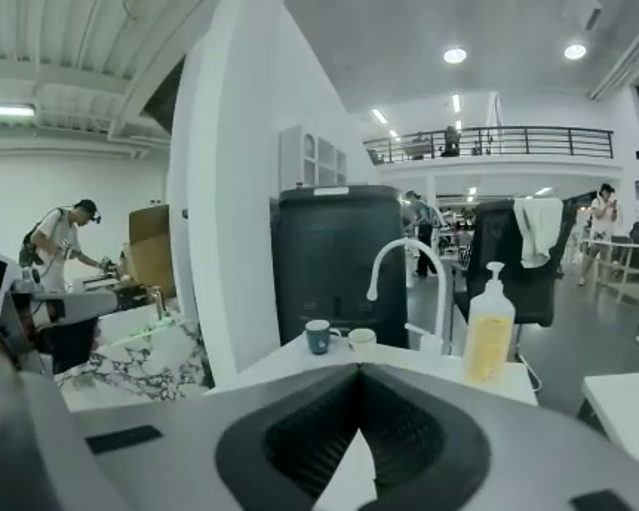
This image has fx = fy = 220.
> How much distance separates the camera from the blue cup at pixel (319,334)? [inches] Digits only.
25.7
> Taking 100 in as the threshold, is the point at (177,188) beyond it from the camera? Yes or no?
No
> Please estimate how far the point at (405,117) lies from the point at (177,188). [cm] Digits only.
578.9
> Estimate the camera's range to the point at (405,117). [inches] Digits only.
199.9
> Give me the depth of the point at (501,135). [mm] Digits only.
3910
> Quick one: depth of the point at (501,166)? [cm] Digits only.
406.3
